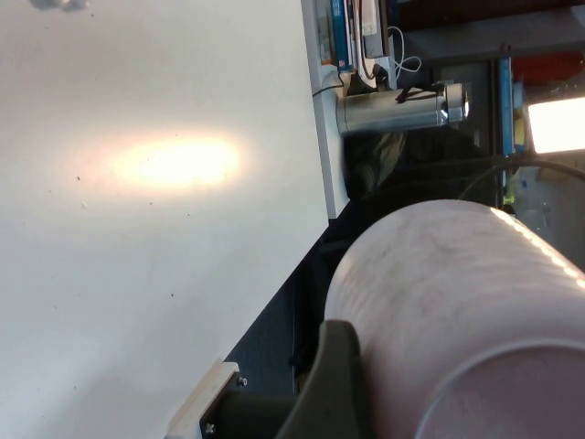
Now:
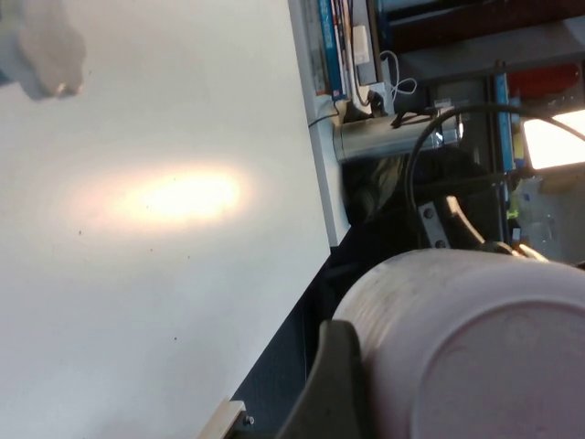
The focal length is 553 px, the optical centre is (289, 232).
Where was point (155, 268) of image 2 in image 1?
[155, 223]
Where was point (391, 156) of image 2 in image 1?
[394, 132]
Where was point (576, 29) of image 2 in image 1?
[581, 17]
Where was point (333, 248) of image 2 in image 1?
[331, 220]
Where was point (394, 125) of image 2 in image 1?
[399, 100]
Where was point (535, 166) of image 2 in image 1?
[537, 150]
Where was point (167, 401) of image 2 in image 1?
[162, 358]
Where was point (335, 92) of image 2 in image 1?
[341, 62]
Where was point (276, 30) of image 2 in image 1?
out of view
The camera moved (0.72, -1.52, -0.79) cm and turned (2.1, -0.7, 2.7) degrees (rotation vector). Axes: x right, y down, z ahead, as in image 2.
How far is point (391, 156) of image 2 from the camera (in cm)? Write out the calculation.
Same point in image 1: (394, 132)
Lens distortion: small
Without the rotation = (394, 132) rotated by (-2.1, 0.7, -2.7) degrees = (396, 148)
Parallax in y = 148 − 156 = -8 px, too small to triangulate
Depth ≈ 108.0 cm
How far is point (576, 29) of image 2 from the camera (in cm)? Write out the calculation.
Same point in image 1: (581, 17)
Lens distortion: small
Without the rotation = (581, 17) rotated by (-2.1, 0.7, -2.7) degrees = (576, 25)
Parallax in y = 25 − 29 = -4 px, too small to triangulate
Depth ≈ 220.6 cm
